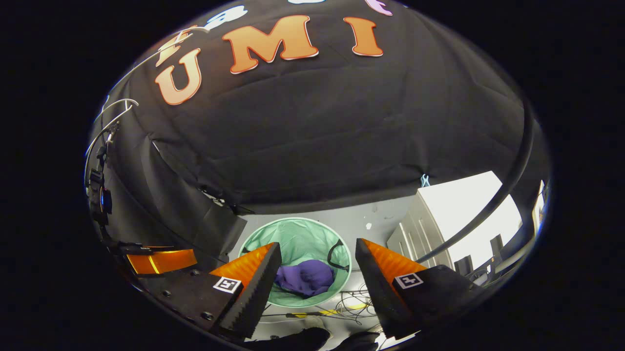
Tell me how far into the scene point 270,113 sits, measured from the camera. 0.624 m
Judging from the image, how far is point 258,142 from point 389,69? 0.760 m
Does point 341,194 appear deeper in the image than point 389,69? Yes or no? yes
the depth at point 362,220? 1.168 m
